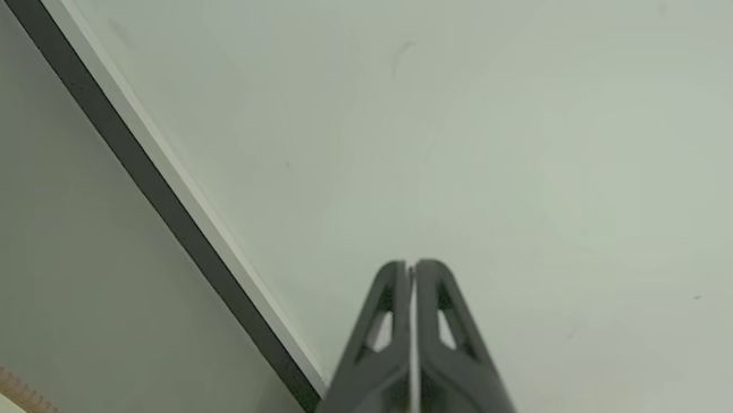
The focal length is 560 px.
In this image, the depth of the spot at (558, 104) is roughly 56.3 cm.
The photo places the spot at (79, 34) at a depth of 61.1 cm.
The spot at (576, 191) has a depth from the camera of 61.0 cm.
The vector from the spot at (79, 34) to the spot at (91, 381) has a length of 36.7 cm.
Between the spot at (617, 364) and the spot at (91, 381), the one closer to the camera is the spot at (91, 381).
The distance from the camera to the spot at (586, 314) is 69.6 cm.
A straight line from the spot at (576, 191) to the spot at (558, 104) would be 10.6 cm long.
